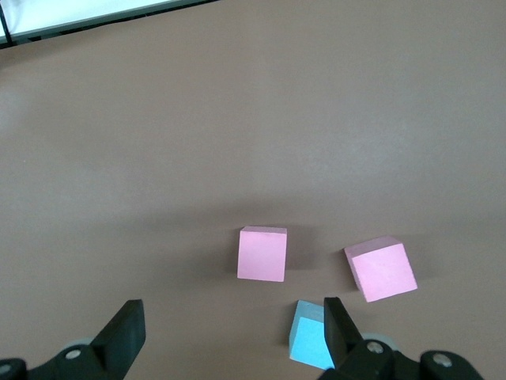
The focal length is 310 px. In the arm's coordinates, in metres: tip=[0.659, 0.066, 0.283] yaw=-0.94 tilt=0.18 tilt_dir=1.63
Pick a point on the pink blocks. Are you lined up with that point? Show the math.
Pink blocks: at (262, 253)
Where the gripper would land: (272, 234)
Offset right in the picture ≈ -0.012 m
Offset up in the picture ≈ -0.023 m
Picture right, in the arm's axes = (cos(yaw), sin(yaw)) = (cos(-0.94), sin(-0.94)) = (0.590, -0.808)
Picture up, in the arm's axes = (-sin(yaw), cos(yaw)) = (0.808, 0.590)
Move = offset right * picture right + offset up * picture up = -0.012 * (0.590, -0.808) + (-0.023) * (0.808, 0.590) = (-0.026, -0.004) m
New position = tip + move = (0.659, 0.066) + (-0.026, -0.004) = (0.633, 0.062) m
Length of the move = sqrt((-0.026)^2 + (-0.004)^2) = 0.026 m
Lined up (within 0.02 m)? 0.026 >= 0.02, so no
